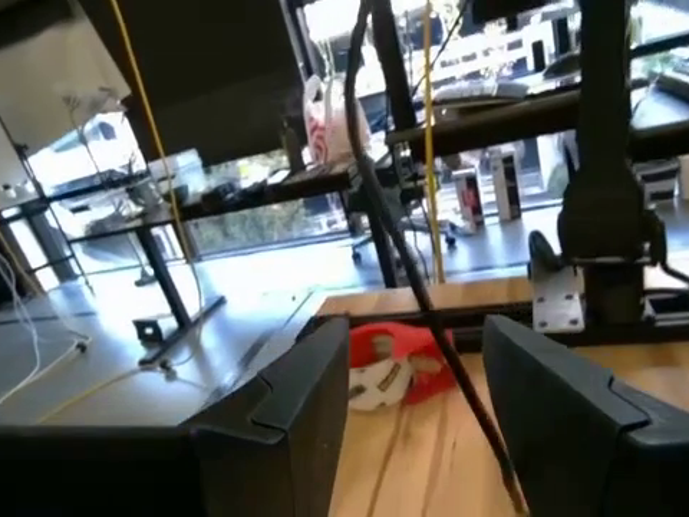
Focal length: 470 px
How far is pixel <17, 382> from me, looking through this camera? Somewhere near 275.2 centimeters.
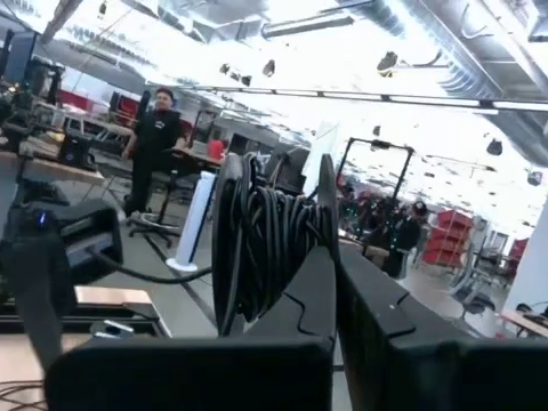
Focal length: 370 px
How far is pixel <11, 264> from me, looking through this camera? Somewhere near 20.1 centimeters.
